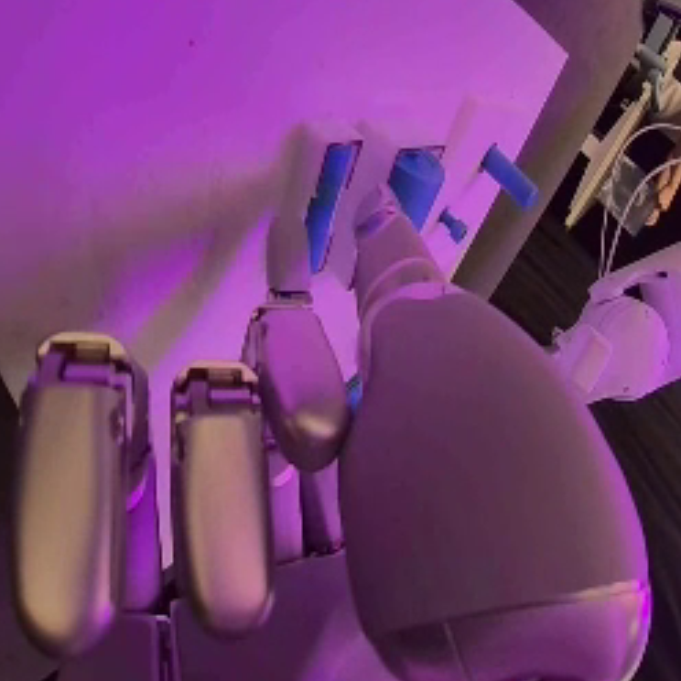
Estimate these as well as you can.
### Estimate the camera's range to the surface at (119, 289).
Around 11cm

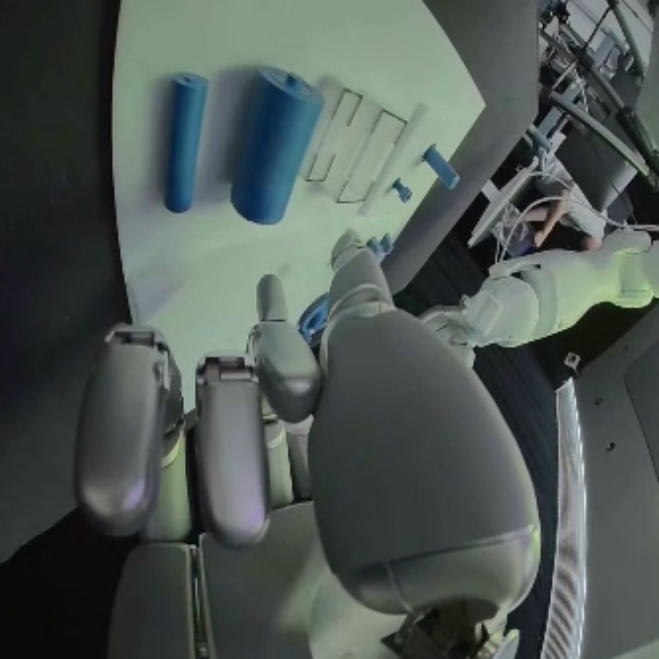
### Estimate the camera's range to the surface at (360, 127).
Around 16cm

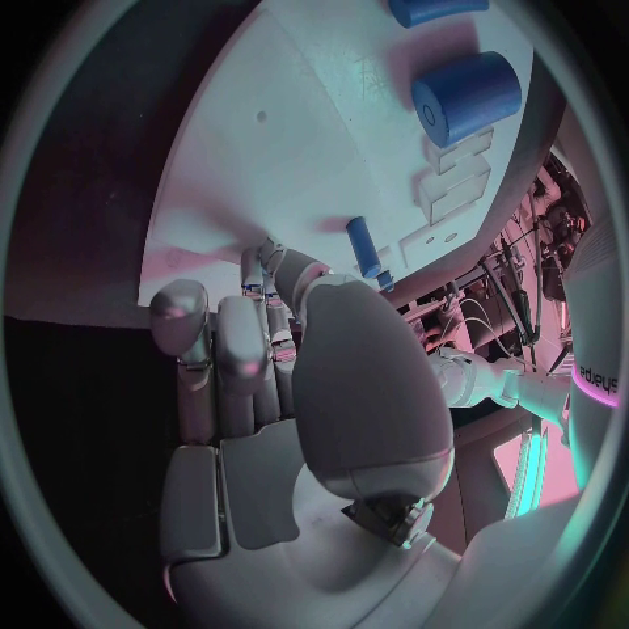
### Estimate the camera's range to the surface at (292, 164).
Around 9cm

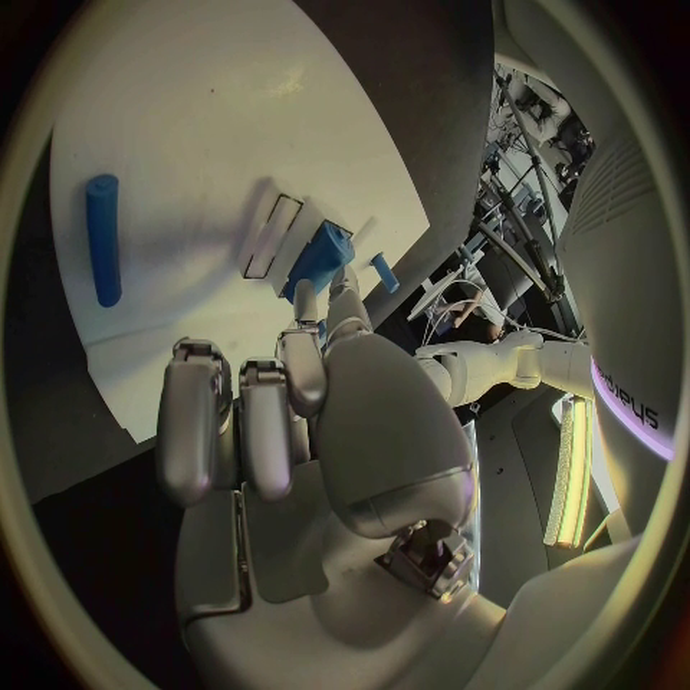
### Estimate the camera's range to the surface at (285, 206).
Around 10cm

